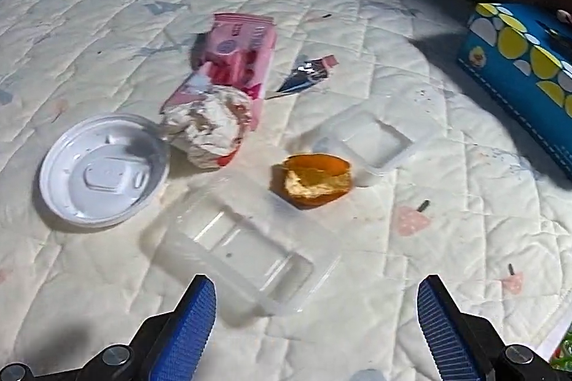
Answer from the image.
- Would the white round lid be in the half of this photo touching the neighbouring image if the neighbour went on the left?
A) no
B) yes
- B
- Splitting the image down the middle, would the right piece hold more or less of the white round lid than the left piece?
A) less
B) more
- A
- If a tracker's offset is estimated x minus true x (rightward positive), and it put the estimate on the orange peel when the truth was the crumpled paper ball, is the offset negative or positive?
A) negative
B) positive
- B
- Suppose you tipped the photo onto its side so its top edge faced right. Which of the orange peel or the small dark sachet @ (308, 72) would sit nearer the right edge?
A) the orange peel
B) the small dark sachet
- B
- If the small dark sachet @ (308, 72) rolls and bumps the crumpled paper ball, does the crumpled paper ball get pushed right or left as the camera sees it?
A) right
B) left
- B
- If this photo were rotated 180 degrees, which would then sit nearer the top edge, the crumpled paper ball or the pink wrapper?
A) the pink wrapper
B) the crumpled paper ball
- B
